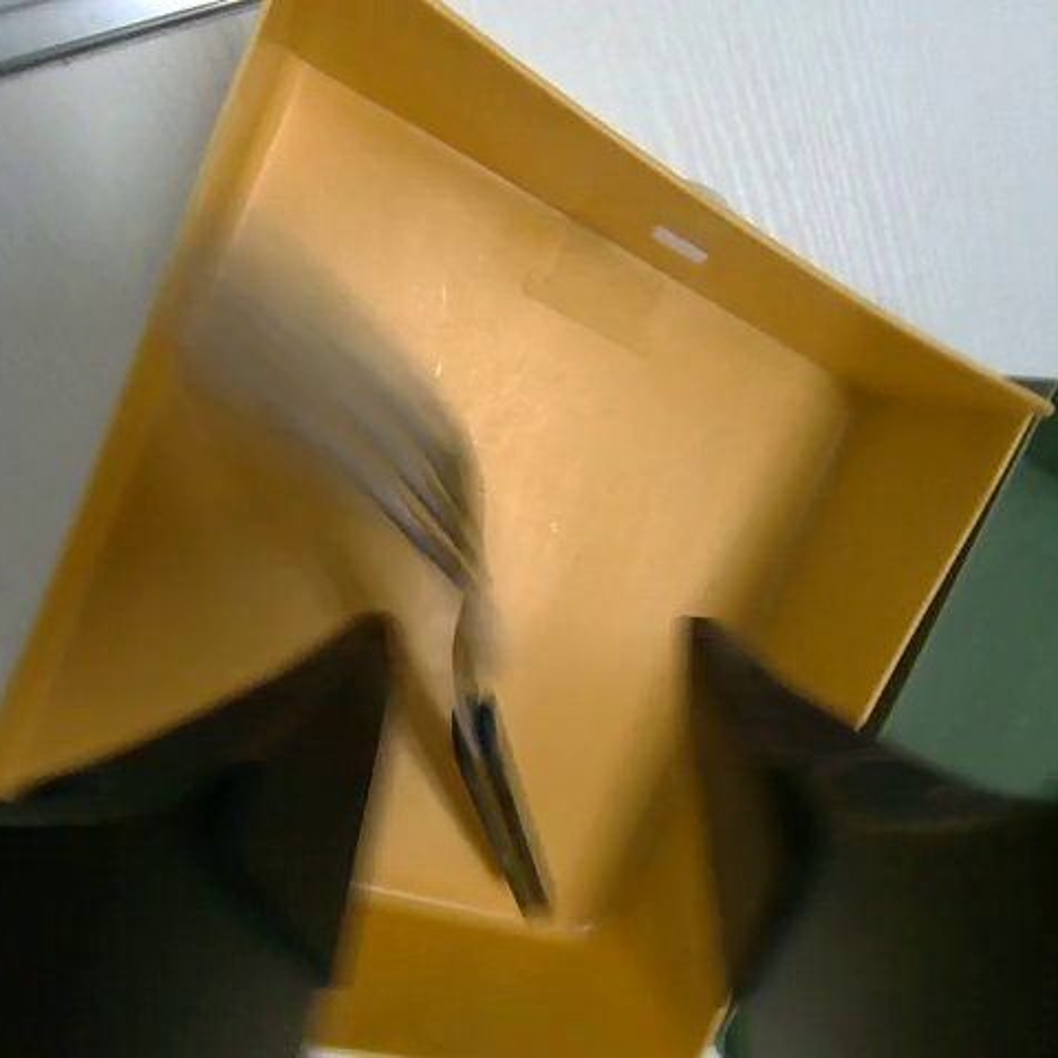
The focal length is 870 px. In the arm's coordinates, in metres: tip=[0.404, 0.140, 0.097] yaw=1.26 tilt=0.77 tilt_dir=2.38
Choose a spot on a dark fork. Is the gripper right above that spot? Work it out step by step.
Dark fork: at (457, 662)
Going straight down, the gripper lands at: (425, 539)
Error right in the picture ≈ 0.007 m
Error up in the picture ≈ -0.035 m
Picture right, in the arm's axes = (cos(yaw), sin(yaw)) = (cos(1.26), sin(1.26)) = (0.306, 0.952)
Picture up, in the arm's axes = (-sin(yaw), cos(yaw)) = (-0.952, 0.306)
Move = error right × picture right + error up × picture up = 0.007 × (0.306, 0.952) + (-0.035) × (-0.952, 0.306) = (0.035, -0.004) m
New position = tip + move = (0.404, 0.140) + (0.035, -0.004) = (0.439, 0.136) m
Distance to move = √(0.035² + (-0.004)²) = 0.035 m
Lined up (within 0.02 m)? 0.035 ≥ 0.02, so no
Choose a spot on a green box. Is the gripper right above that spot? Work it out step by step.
Green box: at (1026, 640)
Going straight down, the gripper lands at: (425, 539)
Error right in the picture ≈ 0.214 m
Error up in the picture ≈ -0.053 m
Picture right, in the arm's axes = (cos(yaw), sin(yaw)) = (cos(1.26), sin(1.26)) = (0.306, 0.952)
Picture up, in the arm's axes = (-sin(yaw), cos(yaw)) = (-0.952, 0.306)
Move = error right × picture right + error up × picture up = 0.214 × (0.306, 0.952) + (-0.053) × (-0.952, 0.306) = (0.116, 0.188) m
New position = tip + move = (0.404, 0.140) + (0.116, 0.188) = (0.520, 0.328) m
Distance to move = √(0.116² + 0.188²) = 0.221 m
Lined up (within 0.02 m)? 0.221 ≥ 0.02, so no
